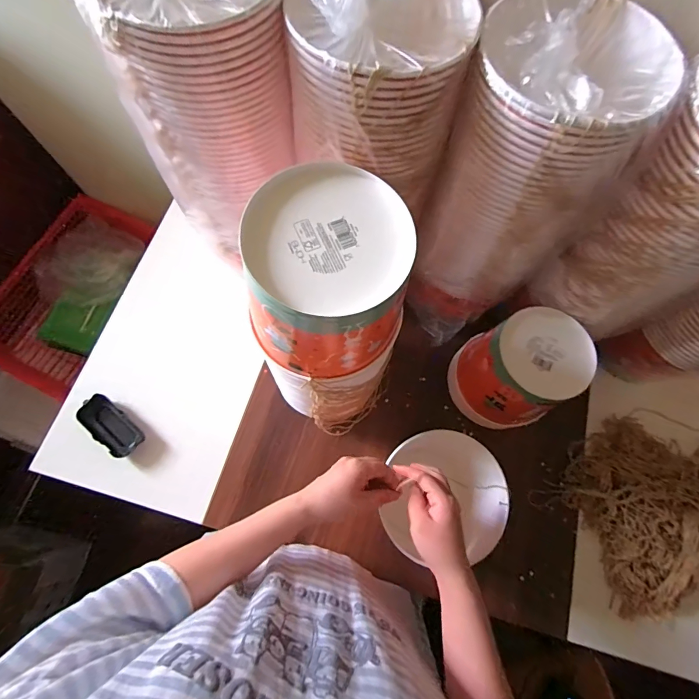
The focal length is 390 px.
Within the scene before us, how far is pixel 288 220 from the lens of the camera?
301mm

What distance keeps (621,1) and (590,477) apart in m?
0.594

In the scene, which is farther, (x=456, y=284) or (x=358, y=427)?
(x=358, y=427)

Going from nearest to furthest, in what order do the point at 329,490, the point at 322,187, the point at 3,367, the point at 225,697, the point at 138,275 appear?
the point at 225,697
the point at 322,187
the point at 329,490
the point at 138,275
the point at 3,367

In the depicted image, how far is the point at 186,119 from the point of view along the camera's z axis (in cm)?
36.5

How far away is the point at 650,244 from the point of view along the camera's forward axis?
390mm

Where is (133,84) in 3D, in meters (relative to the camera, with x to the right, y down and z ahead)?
(-0.199, -0.245, 0.359)

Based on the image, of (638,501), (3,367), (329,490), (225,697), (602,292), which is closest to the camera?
(225,697)

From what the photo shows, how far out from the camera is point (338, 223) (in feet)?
0.999

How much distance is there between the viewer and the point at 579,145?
0.312 metres

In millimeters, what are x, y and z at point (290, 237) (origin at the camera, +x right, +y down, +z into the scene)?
(-45, -85, 298)

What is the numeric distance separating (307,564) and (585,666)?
745mm

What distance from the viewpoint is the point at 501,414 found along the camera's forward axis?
586 mm

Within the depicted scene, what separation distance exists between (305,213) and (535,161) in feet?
0.681

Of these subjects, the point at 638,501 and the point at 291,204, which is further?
the point at 638,501

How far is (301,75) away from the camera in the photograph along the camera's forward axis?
0.345 metres

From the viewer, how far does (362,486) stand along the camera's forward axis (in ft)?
1.433

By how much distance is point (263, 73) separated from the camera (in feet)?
1.194

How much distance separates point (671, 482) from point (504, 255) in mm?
459

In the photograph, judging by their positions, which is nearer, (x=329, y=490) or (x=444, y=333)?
(x=329, y=490)

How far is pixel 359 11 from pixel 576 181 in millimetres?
237

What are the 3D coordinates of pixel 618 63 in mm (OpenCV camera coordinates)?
(236, -251, 342)
